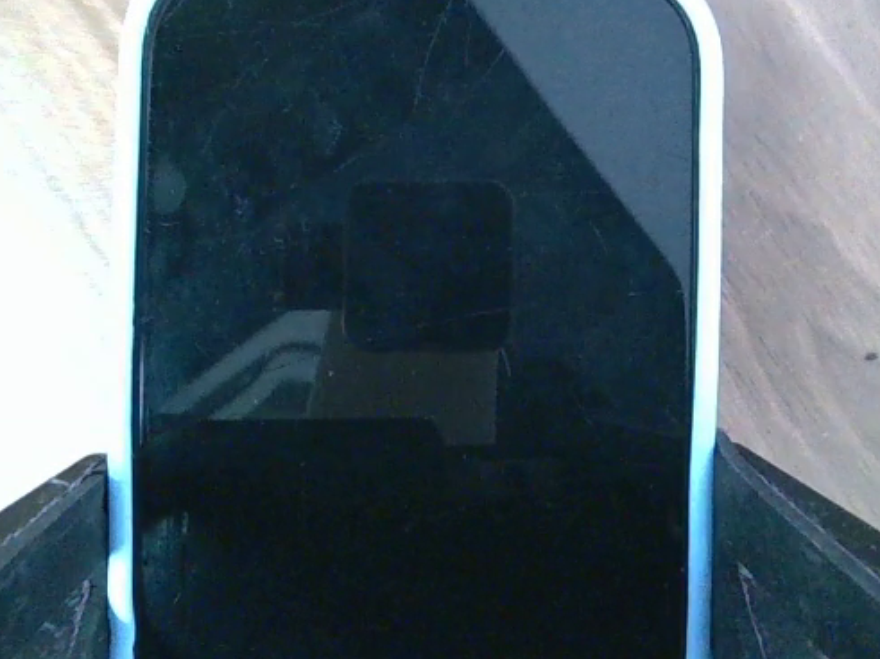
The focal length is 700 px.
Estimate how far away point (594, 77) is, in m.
0.087
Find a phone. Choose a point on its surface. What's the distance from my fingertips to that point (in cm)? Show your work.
Where the fingertips would meet: pixel (411, 490), depth ≈ 9.6 cm
Phone: pixel (418, 162), depth ≈ 8.6 cm
Forward = object depth − fingertip depth = 8.6 − 9.6 = -1.0 cm
Right of the fingertips ≈ 0.1 cm
Down from the fingertips ≈ -4.4 cm
Total distance = √(forward² + right² + down²) = √((-1.0)² + 0.1² + (-4.4)²) = 4.5 cm
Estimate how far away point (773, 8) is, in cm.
13.3
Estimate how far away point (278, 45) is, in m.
0.085
